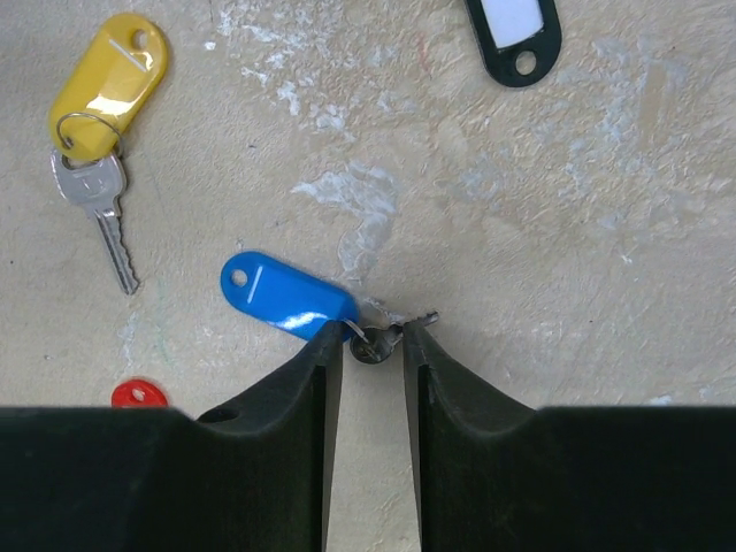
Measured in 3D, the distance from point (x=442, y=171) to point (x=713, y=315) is 99 millimeters.
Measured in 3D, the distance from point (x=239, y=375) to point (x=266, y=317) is 28 millimeters.
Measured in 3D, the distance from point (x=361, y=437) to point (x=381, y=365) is 31 millimeters.
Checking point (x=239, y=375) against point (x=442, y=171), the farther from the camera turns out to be point (x=239, y=375).
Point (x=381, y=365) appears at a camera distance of 160 millimeters.
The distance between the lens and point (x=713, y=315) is 143 millimeters.
